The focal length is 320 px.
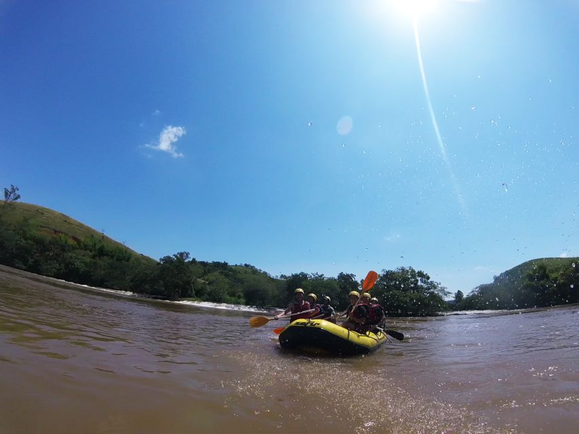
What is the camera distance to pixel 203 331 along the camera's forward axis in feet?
39.7

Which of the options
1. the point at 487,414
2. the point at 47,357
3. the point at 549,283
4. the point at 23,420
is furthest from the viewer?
the point at 549,283

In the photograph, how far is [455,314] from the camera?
3988 centimetres

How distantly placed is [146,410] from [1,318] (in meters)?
6.25

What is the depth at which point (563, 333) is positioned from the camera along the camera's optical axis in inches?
475

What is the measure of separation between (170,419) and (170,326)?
1020cm

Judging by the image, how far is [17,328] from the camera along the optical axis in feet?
20.3

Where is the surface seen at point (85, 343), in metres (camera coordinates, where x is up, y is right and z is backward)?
(-2.40, -3.88, -6.04)

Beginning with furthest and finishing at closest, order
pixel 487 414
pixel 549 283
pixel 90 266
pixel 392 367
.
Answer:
pixel 90 266 → pixel 549 283 → pixel 392 367 → pixel 487 414

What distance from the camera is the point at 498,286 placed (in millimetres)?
49375

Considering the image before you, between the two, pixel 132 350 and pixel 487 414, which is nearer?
pixel 487 414

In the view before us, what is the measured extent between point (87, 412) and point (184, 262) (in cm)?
4664

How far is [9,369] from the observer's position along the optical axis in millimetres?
3734

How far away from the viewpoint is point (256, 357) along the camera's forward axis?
7.31 m

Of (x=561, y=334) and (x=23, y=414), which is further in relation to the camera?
(x=561, y=334)

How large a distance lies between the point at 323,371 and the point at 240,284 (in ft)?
171

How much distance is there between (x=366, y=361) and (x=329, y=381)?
2851 millimetres

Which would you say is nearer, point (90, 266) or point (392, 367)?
point (392, 367)

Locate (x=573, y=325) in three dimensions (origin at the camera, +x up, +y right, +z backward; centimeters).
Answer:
(-507, 1329, -1491)

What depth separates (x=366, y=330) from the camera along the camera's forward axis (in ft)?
32.9

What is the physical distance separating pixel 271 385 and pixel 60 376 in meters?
2.76

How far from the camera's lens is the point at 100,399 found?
3314 mm

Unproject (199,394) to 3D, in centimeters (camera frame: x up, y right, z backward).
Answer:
(-223, -112, -399)
